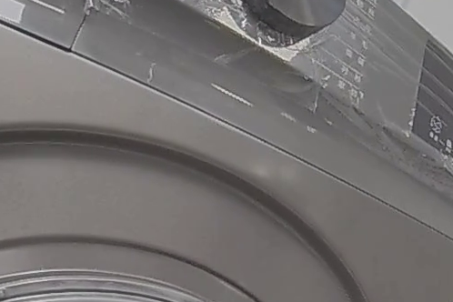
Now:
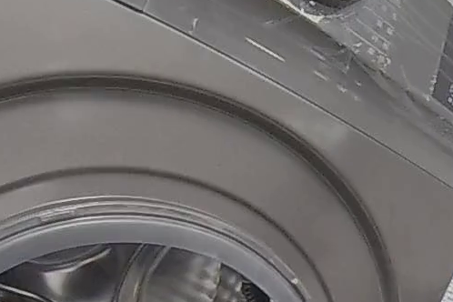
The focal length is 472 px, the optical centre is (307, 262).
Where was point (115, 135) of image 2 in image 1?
[50, 198]
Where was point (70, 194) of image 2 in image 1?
[4, 269]
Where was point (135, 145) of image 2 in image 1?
[76, 208]
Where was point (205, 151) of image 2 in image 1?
[157, 210]
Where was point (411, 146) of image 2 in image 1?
[392, 190]
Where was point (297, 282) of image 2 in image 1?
out of view
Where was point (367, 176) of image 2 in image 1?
[346, 226]
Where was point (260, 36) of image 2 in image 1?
[214, 75]
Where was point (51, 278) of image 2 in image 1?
out of view
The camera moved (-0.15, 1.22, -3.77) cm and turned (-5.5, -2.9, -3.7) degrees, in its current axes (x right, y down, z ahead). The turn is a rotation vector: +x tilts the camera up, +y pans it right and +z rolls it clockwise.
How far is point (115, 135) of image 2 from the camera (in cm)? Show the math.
Same point in image 1: (50, 198)
Lens distortion: too large to triangulate
Estimated depth: about 23.9 cm
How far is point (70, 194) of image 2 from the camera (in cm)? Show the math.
Same point in image 1: (4, 269)
Lens distortion: too large to triangulate
Estimated depth: about 23.8 cm
